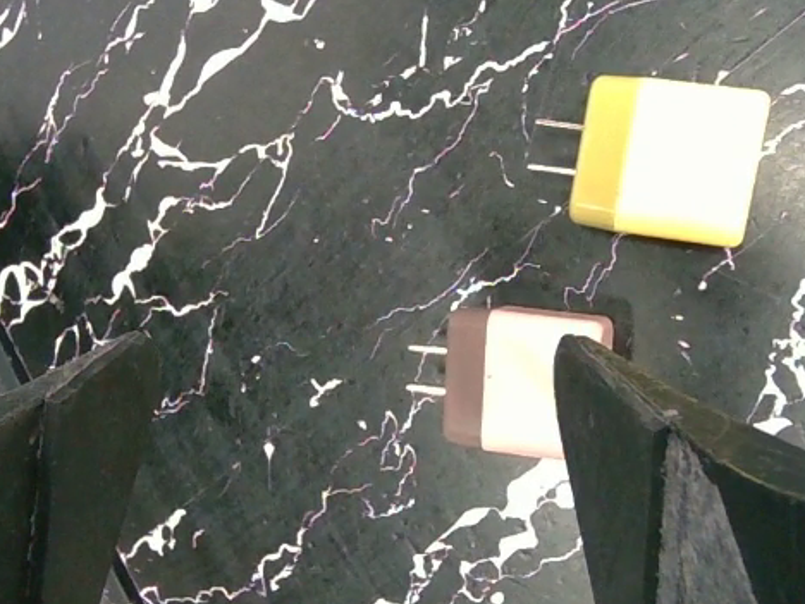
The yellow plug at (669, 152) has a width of 4.4 centimeters.
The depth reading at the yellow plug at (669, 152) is 19.1 centimeters.
